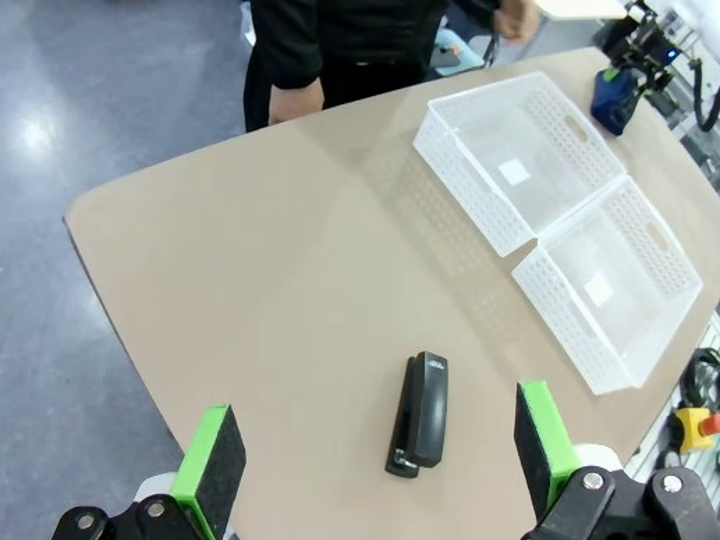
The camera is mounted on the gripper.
In the real scene, the spot at pixel [655, 521] and the spot at pixel [229, 212] are separated by 492 mm, point to point.
Straight-line distance, the spot at pixel [479, 233] to the spot at pixel [21, 272]: 1243 mm.
Of the two, the spot at pixel [229, 212] and the spot at pixel [77, 426], the one nearest the camera is the spot at pixel [229, 212].
From the lens, the spot at pixel [511, 402] is about 536 mm away.
From the camera's viewpoint, the closer of the spot at pixel [655, 521] and the spot at pixel [623, 297] is the spot at pixel [655, 521].
Measured from the camera, the spot at pixel [479, 233] is 630 mm away.
